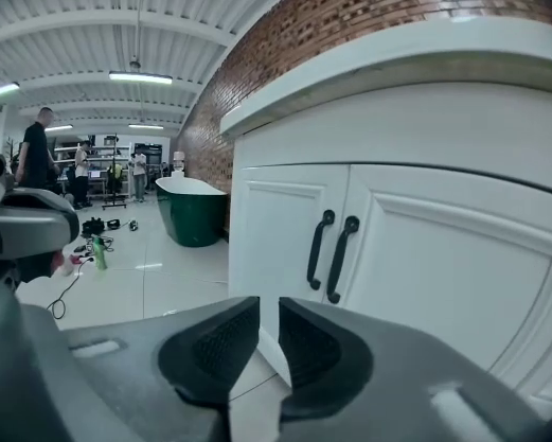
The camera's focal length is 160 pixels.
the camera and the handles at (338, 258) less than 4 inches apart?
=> nope
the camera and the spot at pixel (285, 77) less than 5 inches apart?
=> nope
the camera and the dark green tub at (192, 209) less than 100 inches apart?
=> yep
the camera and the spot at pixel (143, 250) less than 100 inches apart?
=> yep
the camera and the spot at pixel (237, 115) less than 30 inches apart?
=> yep
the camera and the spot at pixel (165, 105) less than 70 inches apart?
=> nope
